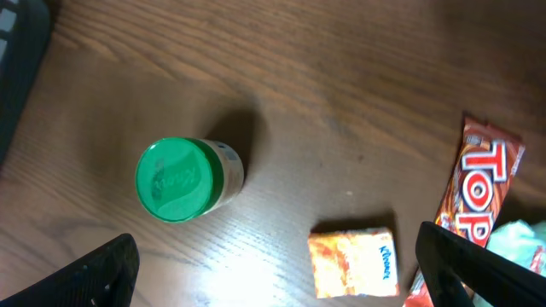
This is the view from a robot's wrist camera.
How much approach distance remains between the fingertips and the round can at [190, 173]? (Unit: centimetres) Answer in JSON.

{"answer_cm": 10.9}

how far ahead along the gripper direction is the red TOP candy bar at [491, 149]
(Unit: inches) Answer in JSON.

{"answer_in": 5.3}

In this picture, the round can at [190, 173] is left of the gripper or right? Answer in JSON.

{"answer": "left"}

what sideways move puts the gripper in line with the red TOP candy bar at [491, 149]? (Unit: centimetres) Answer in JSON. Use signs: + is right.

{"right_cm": 18.0}

